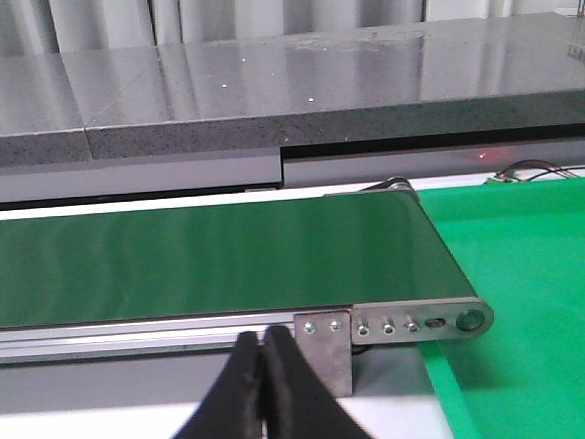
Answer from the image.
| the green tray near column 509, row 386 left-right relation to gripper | Right. |
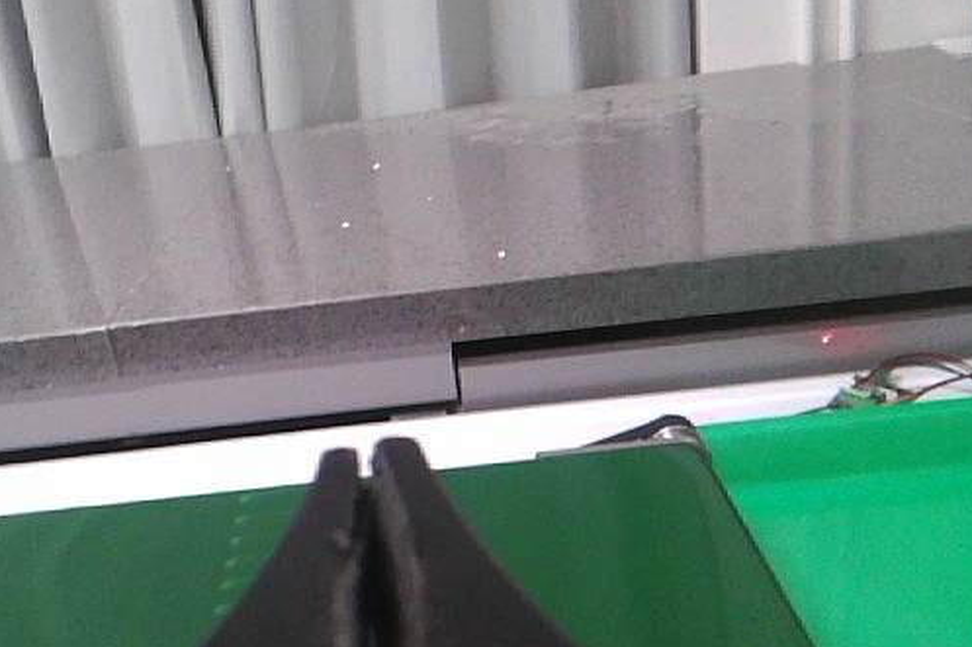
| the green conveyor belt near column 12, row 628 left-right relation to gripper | Left. |
